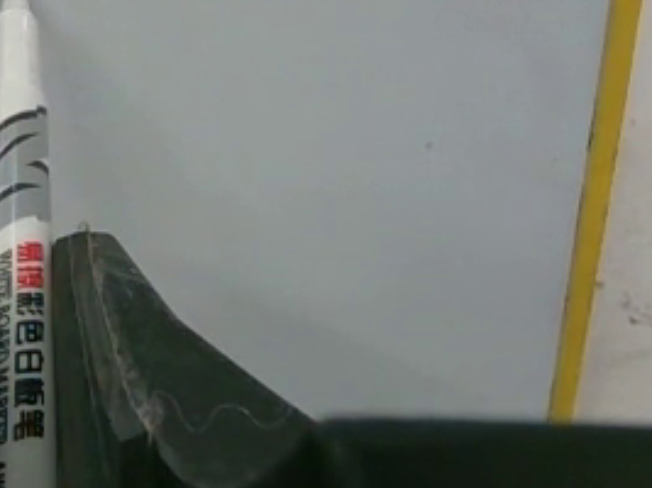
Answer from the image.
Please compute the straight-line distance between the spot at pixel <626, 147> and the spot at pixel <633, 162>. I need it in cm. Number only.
0.5

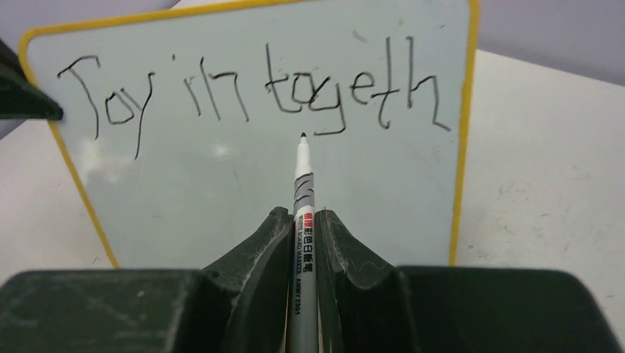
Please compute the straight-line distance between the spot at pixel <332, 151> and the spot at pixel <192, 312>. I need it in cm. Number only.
23.5

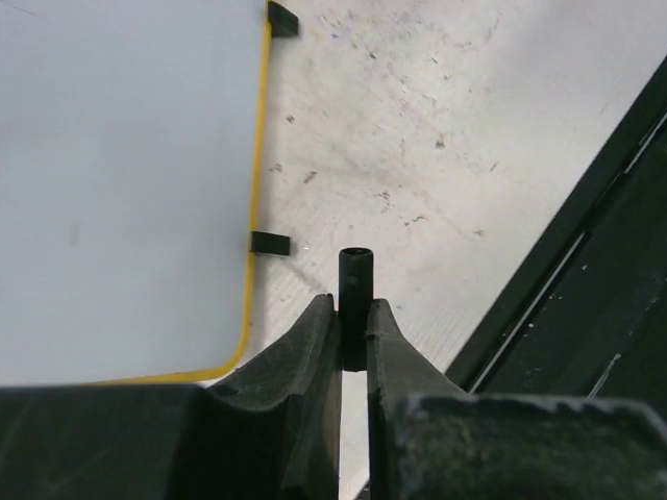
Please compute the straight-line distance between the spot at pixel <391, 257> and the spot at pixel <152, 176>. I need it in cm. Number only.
15.7

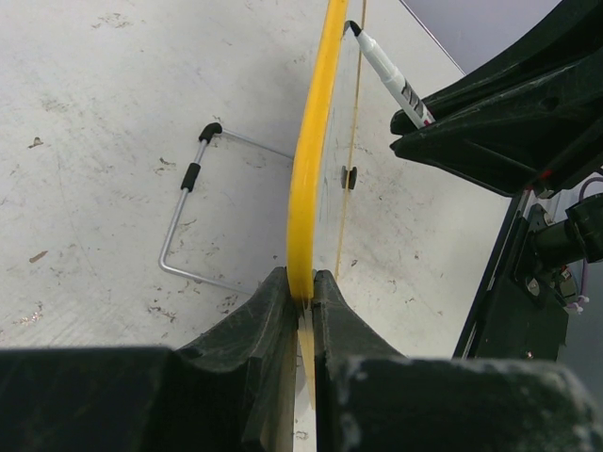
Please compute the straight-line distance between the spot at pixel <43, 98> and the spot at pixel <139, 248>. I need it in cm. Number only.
14.4

